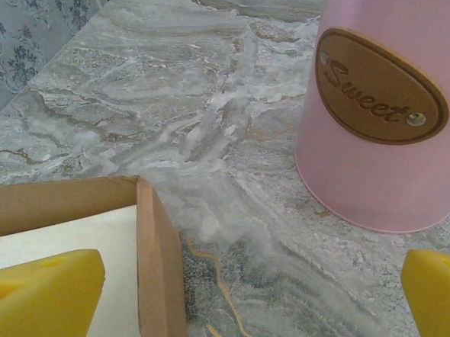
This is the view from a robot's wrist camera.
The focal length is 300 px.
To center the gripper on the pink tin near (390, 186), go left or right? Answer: Relative to my fingers, the pink tin near (390, 186) is on my right.
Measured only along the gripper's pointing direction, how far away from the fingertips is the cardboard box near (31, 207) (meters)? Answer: The forward offset of the cardboard box near (31, 207) from the gripper's fingertips along the gripper's axis is 0.035 meters.
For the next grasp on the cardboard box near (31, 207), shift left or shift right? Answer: To grasp the cardboard box near (31, 207), the jaws have to slide left.
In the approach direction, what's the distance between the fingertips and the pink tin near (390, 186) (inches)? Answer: The fingertips would draw even with the pink tin near (390, 186) after a forward move of 1.9 inches.
